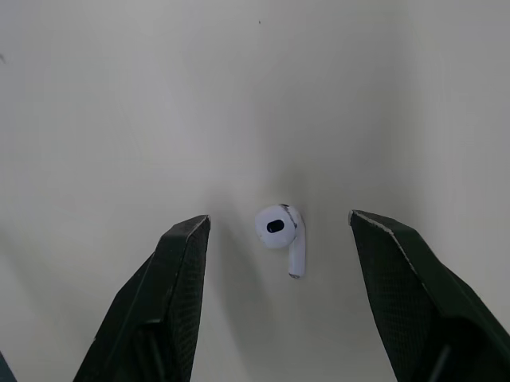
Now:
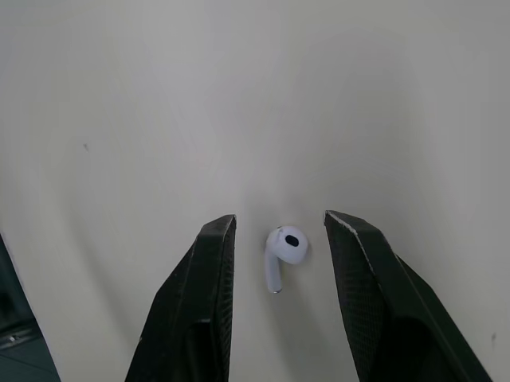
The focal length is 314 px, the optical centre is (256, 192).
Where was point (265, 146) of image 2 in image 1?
[221, 68]
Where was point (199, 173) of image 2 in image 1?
[137, 100]
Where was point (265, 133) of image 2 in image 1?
[221, 50]
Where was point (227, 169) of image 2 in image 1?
[172, 96]
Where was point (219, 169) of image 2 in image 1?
[162, 97]
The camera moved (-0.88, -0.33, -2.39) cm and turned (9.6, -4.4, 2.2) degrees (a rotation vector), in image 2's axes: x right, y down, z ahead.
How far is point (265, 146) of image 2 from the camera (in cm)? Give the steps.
Same point in image 1: (221, 68)
Lens distortion: small
Corrected for the turn = (221, 68) rotated by (-9.6, 4.4, -2.2) degrees = (243, 127)
Disparity in x = 243 - 265 = -22 px
Pixels from centre = 243 - 256 = -13 px
Depth = (focal length * move right - pixels from centre * move ahead) / disparity = (314 * (-0.88) - (-13) * (-2.39)) / (-22) = (-276.32 - 31.07) / (-22) = -307.39 / (-22) = 14.0 cm
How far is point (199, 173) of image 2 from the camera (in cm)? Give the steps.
Same point in image 1: (137, 100)
Lens distortion: small
Corrected for the turn = (137, 100) rotated by (-9.6, 4.4, -2.2) degrees = (165, 160)
Disparity in x = 165 - 199 = -34 px
Pixels from centre = 165 - 256 = -91 px
Depth = (focal length * move right - pixels from centre * move ahead) / disparity = (314 * (-0.88) - (-91) * (-2.39)) / (-34) = (-276.32 - 217.49) / (-34) = -493.81 / (-34) = 14.5 cm
